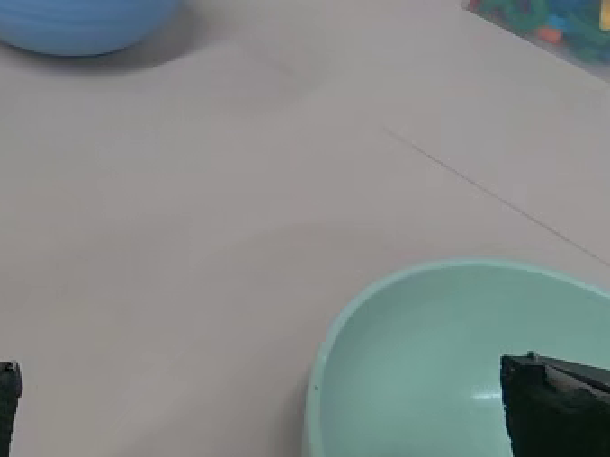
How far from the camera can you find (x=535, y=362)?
0.102 meters

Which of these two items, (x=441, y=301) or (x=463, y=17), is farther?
(x=463, y=17)

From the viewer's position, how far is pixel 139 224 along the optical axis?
0.271 metres

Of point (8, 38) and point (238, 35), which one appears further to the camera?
point (238, 35)

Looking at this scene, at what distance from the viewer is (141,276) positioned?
0.252 m

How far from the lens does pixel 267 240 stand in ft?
0.937

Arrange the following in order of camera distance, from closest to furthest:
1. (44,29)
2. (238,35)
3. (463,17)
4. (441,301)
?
(441,301), (44,29), (238,35), (463,17)

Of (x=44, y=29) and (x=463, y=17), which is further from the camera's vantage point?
(x=463, y=17)

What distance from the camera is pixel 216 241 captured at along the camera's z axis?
27.6 centimetres

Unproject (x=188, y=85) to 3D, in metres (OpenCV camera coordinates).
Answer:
(-0.057, -0.069, 0.349)

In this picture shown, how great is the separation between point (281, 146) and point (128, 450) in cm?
17.5

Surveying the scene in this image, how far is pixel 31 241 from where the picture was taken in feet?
0.815

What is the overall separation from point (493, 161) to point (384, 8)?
16.2 cm

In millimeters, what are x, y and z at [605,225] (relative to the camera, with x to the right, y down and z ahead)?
(142, 0, 365)

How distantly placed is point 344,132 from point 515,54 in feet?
0.610

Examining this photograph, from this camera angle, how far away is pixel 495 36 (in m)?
0.507

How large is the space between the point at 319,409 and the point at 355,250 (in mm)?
130

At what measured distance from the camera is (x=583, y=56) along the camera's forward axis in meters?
0.501

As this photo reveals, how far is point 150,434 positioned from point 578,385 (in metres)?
0.149

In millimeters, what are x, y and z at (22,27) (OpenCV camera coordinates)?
(-119, -85, 296)

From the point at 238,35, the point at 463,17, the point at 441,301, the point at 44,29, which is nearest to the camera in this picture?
the point at 441,301

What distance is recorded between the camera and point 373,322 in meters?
0.214

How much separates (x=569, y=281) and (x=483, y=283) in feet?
0.087
